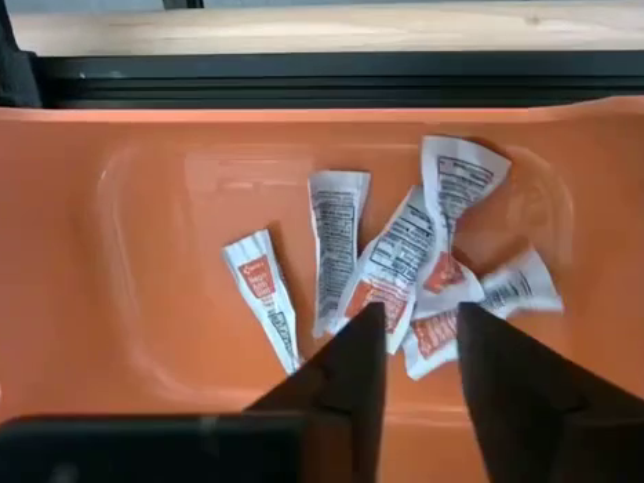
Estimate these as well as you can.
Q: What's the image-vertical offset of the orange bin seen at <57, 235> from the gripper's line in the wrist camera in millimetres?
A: Roughly 4 millimeters up.
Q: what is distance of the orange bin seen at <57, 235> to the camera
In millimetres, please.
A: Close to 155 millimeters.
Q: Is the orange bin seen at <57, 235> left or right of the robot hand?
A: That's left.
